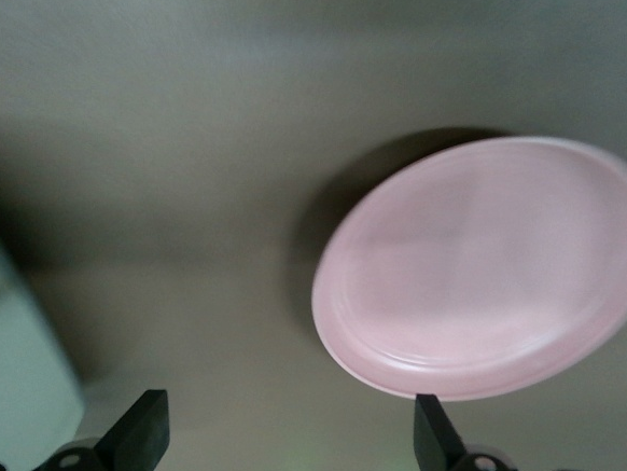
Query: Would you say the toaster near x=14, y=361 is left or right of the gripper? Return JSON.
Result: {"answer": "left"}
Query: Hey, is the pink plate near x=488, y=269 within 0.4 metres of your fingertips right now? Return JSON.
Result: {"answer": true}
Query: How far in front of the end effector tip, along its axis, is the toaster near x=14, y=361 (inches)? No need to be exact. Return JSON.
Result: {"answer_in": 3}
